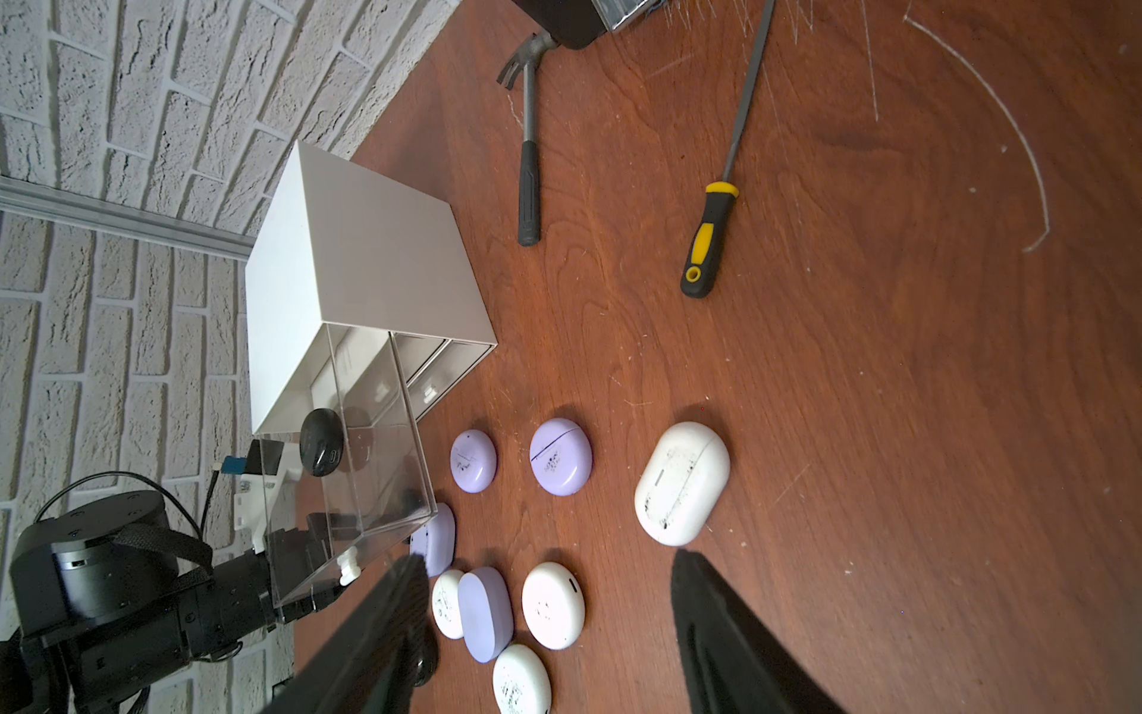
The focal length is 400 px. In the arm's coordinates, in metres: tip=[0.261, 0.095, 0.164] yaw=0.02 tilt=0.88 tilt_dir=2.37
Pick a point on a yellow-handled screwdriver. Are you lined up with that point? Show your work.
Yellow-handled screwdriver: at (703, 259)
Spot straight below the gripper: (744, 482)
Offset right in the picture ≈ -0.013 m
Offset up in the picture ≈ 0.113 m
Picture right, in the arm's axes = (cos(yaw), sin(yaw)) = (cos(0.02), sin(0.02)) = (1.000, 0.020)
Picture up, in the arm's axes = (-sin(yaw), cos(yaw)) = (-0.020, 1.000)
Move = offset right × picture right + offset up × picture up = -0.013 × (1.000, 0.020) + 0.113 × (-0.020, 1.000) = (-0.015, 0.113) m
Goal = tip + move = (0.261, 0.095) + (-0.015, 0.113) = (0.246, 0.208) m
Length of the move = √((-0.015)² + 0.113²) = 0.114 m
Lined up (within 0.02 m)? 0.114 ≥ 0.02, so no
